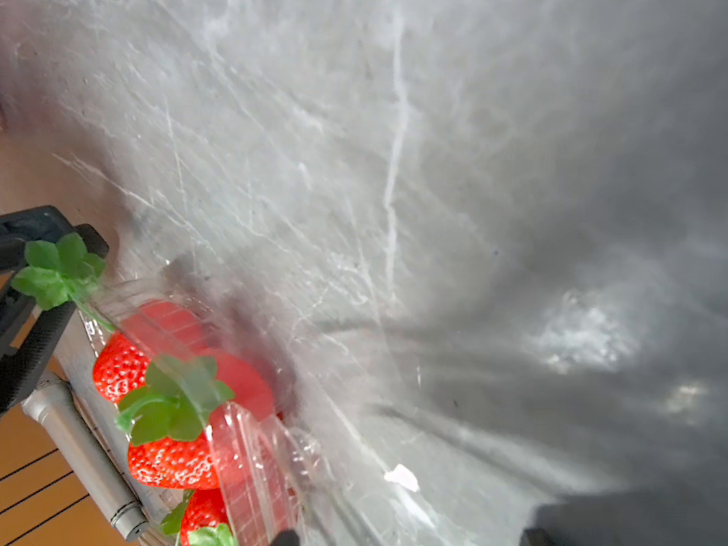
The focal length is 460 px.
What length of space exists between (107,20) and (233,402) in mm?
121

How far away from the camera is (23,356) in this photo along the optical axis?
0.221 meters

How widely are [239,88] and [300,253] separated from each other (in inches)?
1.57

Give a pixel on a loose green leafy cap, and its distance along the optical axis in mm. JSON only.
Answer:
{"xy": [59, 268], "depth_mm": 185}

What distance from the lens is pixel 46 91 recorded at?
0.781 ft

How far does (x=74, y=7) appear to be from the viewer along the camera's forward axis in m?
0.177

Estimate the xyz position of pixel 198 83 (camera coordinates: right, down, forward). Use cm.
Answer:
(-4.4, -4.7, 13.2)

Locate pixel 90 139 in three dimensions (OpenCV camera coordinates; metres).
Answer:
(-0.116, -0.053, 0.215)

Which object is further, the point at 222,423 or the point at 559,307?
the point at 222,423

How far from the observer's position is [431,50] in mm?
74

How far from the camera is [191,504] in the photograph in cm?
16.1

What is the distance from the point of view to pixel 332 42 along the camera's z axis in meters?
0.090

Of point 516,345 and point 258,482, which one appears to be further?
point 258,482

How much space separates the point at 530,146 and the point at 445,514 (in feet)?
0.288

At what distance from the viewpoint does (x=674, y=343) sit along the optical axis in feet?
0.196

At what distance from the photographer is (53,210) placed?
195 mm

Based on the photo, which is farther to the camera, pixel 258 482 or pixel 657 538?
pixel 258 482
